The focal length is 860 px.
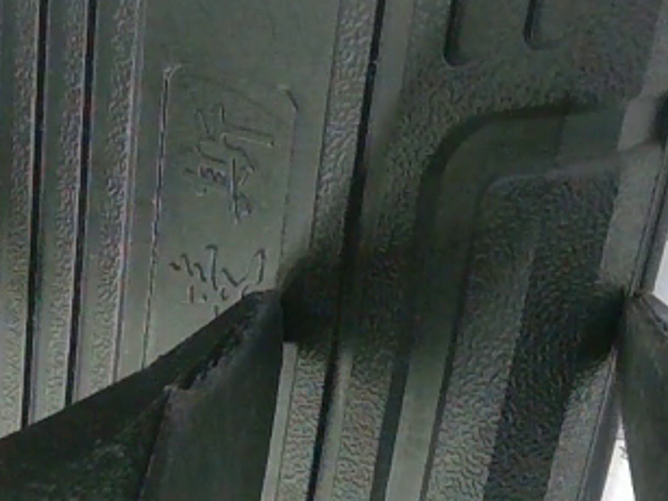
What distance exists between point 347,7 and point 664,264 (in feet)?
0.306

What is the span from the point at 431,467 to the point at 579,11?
74 mm

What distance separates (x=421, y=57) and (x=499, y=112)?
1.4cm

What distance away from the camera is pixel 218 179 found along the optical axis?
0.150m

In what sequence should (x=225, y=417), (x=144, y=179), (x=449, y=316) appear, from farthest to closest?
(x=144, y=179) → (x=449, y=316) → (x=225, y=417)

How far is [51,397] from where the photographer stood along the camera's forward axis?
0.621ft

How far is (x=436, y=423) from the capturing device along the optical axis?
0.443 ft

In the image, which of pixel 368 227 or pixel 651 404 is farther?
pixel 368 227

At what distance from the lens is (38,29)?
16.7 cm

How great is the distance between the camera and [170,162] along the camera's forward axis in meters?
0.155

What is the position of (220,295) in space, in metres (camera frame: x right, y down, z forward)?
(-0.020, 0.008, 0.156)

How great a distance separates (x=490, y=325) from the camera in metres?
0.127

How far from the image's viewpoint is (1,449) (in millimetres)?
87

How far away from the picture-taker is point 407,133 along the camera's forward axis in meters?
0.127

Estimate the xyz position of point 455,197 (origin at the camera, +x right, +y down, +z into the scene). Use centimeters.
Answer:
(1.8, -0.8, 12.4)

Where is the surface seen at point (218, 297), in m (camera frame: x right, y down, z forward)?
(-0.020, 0.008, 0.157)

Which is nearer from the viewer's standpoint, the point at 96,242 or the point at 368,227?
the point at 368,227

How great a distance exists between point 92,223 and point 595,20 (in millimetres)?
103

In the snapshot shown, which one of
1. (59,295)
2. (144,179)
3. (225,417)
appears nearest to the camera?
(225,417)

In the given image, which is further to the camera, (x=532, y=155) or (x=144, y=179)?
(x=144, y=179)

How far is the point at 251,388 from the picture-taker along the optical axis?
0.406 ft

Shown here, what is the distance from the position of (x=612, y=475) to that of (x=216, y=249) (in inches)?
4.21
